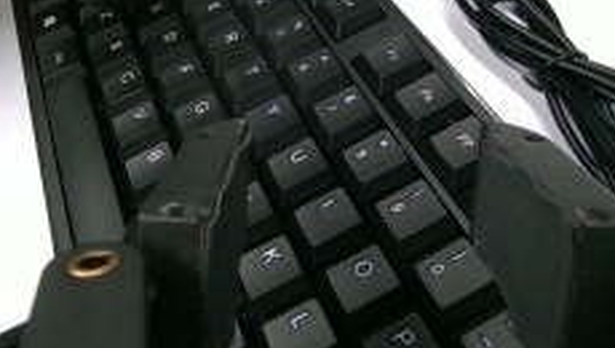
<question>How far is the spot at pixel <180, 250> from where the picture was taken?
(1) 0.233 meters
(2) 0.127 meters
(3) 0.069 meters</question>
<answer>(3)</answer>
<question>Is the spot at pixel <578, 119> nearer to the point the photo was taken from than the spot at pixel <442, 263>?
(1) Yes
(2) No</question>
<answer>(2)</answer>
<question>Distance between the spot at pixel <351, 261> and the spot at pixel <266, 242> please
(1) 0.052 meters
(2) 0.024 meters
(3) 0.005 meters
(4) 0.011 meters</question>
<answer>(2)</answer>
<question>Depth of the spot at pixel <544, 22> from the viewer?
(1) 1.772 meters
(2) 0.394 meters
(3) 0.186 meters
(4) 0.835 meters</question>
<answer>(3)</answer>
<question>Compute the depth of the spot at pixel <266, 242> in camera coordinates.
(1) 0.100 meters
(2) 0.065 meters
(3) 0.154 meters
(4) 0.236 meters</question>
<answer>(3)</answer>
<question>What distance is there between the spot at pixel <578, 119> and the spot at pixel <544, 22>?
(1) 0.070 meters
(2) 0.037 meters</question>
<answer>(2)</answer>
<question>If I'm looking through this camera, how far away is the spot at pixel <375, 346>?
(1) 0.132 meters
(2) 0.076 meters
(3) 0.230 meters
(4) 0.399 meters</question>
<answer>(1)</answer>
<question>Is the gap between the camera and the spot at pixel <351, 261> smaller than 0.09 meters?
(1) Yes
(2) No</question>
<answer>(2)</answer>
